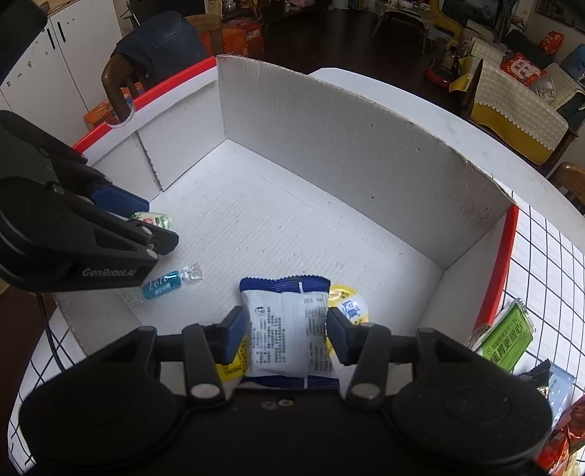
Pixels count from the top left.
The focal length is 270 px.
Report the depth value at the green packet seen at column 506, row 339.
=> Somewhere near 17.3 centimeters.
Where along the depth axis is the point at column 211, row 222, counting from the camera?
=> Depth: 24.2 centimeters.
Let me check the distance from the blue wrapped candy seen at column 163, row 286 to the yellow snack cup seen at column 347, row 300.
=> They're about 14.5 centimeters apart.
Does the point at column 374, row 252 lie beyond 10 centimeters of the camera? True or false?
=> true
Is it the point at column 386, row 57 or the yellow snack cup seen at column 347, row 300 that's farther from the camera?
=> My answer is the point at column 386, row 57.
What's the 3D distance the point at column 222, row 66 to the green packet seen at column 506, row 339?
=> My estimate is 35.9 centimeters.
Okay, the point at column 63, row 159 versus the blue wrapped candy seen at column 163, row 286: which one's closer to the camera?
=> the point at column 63, row 159
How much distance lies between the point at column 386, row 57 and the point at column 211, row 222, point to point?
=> Around 263.2 centimeters.
